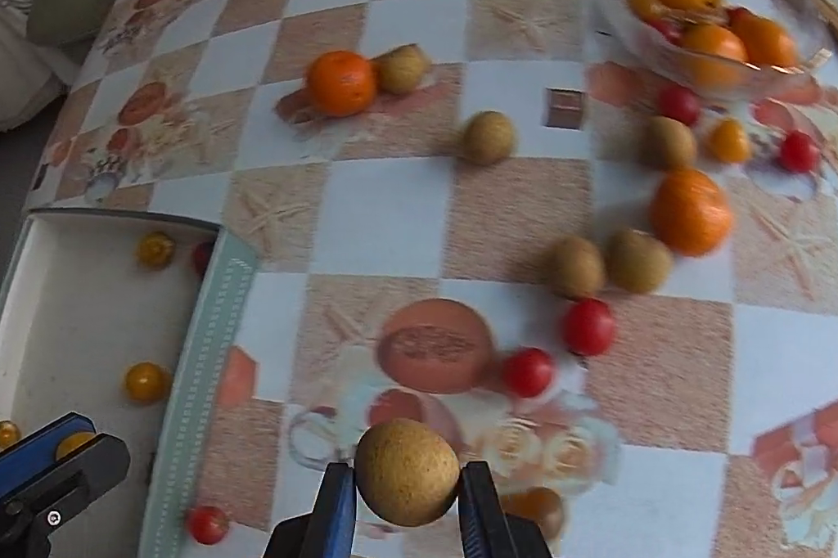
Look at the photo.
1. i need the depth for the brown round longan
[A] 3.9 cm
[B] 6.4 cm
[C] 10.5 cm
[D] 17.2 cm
C
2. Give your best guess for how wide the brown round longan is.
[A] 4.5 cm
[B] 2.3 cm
B
